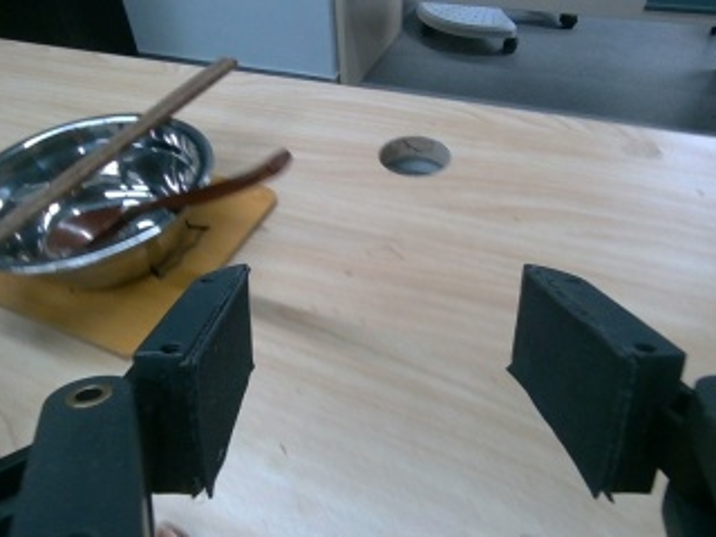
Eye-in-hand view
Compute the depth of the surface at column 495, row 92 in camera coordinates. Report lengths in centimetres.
160.4 centimetres
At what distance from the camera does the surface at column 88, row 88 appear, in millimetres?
435 millimetres
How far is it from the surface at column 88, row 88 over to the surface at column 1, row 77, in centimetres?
10.6 centimetres
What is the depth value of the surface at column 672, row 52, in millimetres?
1759 millimetres
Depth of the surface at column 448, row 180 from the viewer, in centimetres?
32.1 centimetres
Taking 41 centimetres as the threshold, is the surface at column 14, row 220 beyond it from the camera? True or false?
false
